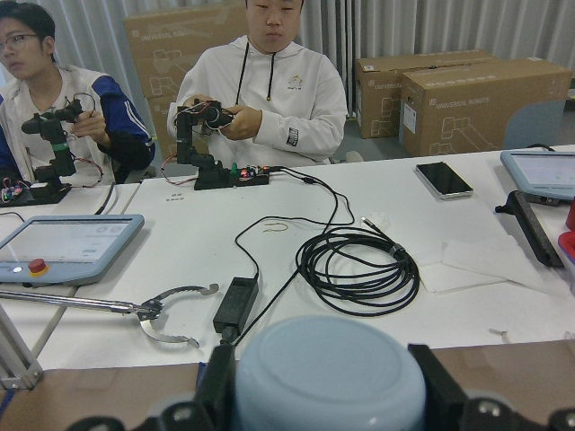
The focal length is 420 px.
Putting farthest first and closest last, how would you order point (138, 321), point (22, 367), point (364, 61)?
1. point (364, 61)
2. point (138, 321)
3. point (22, 367)

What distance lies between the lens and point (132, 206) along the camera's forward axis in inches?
41.39

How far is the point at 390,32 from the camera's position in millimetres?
3022

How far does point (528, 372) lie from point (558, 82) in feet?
8.294

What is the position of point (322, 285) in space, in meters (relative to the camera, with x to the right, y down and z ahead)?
(0.060, 0.125, 0.744)

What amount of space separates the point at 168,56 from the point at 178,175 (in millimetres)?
1796

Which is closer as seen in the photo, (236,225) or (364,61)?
(236,225)

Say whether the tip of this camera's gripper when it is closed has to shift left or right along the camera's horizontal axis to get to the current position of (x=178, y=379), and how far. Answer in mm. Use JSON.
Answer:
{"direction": "left", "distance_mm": 151}

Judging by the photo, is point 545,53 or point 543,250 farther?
point 545,53

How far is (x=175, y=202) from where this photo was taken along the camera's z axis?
104.9 cm

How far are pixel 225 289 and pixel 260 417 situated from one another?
0.668m

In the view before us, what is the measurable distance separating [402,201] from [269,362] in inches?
34.71

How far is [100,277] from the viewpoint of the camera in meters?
0.805

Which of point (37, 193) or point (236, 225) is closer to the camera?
point (236, 225)

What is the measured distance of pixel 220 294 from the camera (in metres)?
0.756

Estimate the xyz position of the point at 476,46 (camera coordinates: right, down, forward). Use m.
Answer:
(1.377, -1.247, 3.067)

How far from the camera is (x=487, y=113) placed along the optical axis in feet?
8.189

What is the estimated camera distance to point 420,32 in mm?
3022

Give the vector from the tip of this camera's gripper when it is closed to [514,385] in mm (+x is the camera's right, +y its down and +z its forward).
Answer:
(248, 139, 320)

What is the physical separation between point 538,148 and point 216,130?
0.860 meters

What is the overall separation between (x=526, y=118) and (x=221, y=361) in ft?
9.446

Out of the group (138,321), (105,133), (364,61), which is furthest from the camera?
(364,61)

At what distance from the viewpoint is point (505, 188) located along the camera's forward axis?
96.7cm

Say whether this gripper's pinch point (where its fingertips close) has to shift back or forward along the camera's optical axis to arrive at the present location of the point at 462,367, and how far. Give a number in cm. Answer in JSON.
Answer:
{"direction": "forward", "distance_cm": 34.4}

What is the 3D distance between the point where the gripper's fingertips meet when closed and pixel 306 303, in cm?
57.1

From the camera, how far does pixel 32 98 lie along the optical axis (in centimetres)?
136.0

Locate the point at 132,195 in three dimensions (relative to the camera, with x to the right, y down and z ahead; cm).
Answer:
(-41.3, -5.4, 110.2)
